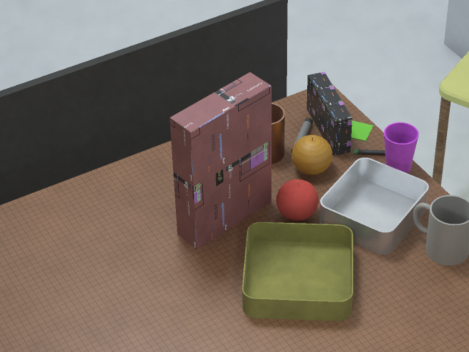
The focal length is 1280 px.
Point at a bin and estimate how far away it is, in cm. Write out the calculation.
Location: (374, 204)
Opposite edges: (336, 182), (413, 225)
Apparent size = √((413 − 336)² + (225 − 182)²) = 88 px
True size ≈ 17.2 cm
Distance from the camera = focal length × true size ÷ apparent size = 1280 × 17.2 ÷ 88 = 250.2 cm
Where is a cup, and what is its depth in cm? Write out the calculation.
Location: (400, 145)
Opposite edges: (392, 167), (404, 122)
Apparent size = √((404 − 392)² + (167 − 122)²) = 47 px
True size ≈ 9.3 cm
Distance from the camera = focal length × true size ÷ apparent size = 1280 × 9.3 ÷ 47 = 253.3 cm
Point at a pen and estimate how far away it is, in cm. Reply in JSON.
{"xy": [369, 152], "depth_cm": 264.0}
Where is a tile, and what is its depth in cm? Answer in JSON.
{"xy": [360, 130], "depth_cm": 270.2}
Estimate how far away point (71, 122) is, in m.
2.78
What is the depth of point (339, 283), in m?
2.37
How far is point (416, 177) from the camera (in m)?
2.50
